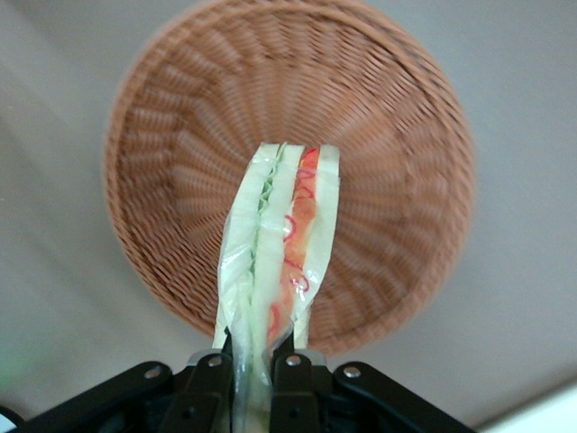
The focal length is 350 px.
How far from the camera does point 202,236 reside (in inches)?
13.14

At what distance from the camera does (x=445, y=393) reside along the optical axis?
0.353 m

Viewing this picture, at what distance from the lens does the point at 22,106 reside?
354mm

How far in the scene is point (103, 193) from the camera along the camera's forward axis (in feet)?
1.197

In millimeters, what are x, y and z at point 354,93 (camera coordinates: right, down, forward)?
(51, -102, 279)

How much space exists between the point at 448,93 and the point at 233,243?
0.179 m

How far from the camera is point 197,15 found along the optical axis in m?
0.244

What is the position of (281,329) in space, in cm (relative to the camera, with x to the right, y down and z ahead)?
(-0.4, 4.1, 13.2)

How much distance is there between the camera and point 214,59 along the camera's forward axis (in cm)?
27.9

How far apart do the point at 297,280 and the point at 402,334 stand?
0.246 m

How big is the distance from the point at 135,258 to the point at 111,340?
0.176m

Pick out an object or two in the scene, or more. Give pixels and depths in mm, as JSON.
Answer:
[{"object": "basket", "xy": [396, 136], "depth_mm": 282}]

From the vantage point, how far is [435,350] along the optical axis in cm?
34.2

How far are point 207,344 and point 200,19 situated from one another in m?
0.319

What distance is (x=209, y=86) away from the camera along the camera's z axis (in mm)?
299

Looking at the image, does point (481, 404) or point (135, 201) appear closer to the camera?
point (135, 201)

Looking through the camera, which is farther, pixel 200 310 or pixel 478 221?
pixel 200 310
